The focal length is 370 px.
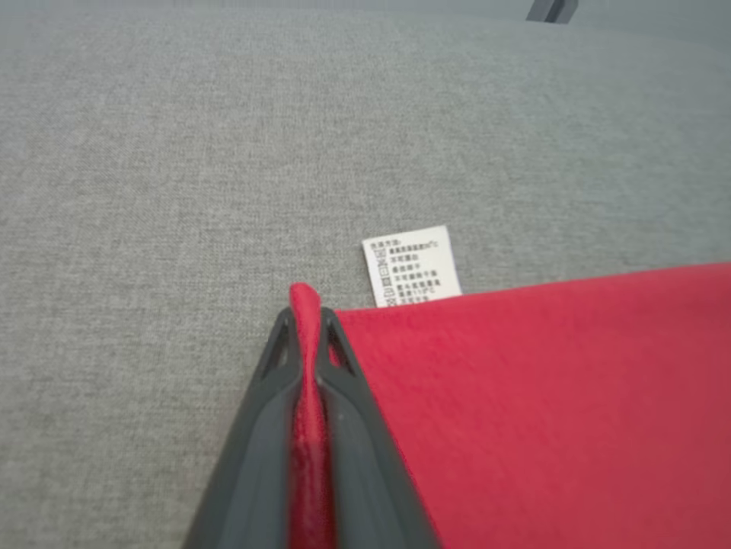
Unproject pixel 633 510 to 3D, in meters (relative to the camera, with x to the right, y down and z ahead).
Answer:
(0.062, 0.054, 0.088)

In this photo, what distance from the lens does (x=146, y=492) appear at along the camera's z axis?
7.6 cm

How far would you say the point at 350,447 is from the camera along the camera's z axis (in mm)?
65

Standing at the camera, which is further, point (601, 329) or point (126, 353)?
point (601, 329)

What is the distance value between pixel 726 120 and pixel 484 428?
0.216 meters

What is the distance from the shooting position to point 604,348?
0.112 metres

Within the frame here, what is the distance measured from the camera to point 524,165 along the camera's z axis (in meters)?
0.153

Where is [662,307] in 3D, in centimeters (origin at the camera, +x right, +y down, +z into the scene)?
(9.0, 1.0, 12.1)

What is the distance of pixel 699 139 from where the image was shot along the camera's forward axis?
0.184 m

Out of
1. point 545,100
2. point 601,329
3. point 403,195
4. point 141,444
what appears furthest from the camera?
point 545,100

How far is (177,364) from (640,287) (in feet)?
0.454

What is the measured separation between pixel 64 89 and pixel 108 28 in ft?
0.211

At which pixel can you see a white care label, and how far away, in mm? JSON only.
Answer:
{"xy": [411, 268], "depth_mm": 117}

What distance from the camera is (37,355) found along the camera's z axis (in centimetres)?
8.7

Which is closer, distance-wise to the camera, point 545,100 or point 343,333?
point 343,333

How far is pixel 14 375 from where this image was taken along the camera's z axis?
83mm

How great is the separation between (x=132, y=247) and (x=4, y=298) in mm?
38

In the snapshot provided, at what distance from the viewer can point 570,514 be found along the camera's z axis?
8.6 centimetres
